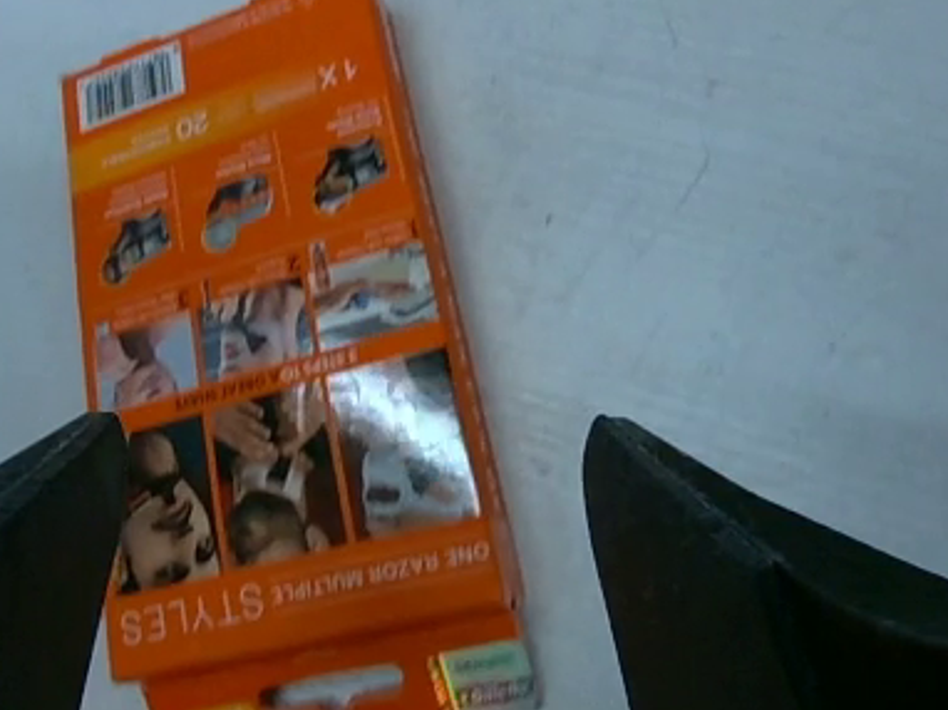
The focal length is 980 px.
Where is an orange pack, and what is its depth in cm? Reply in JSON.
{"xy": [318, 582], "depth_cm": 22.4}
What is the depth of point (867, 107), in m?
0.238
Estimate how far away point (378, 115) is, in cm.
25.4
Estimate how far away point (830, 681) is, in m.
0.069
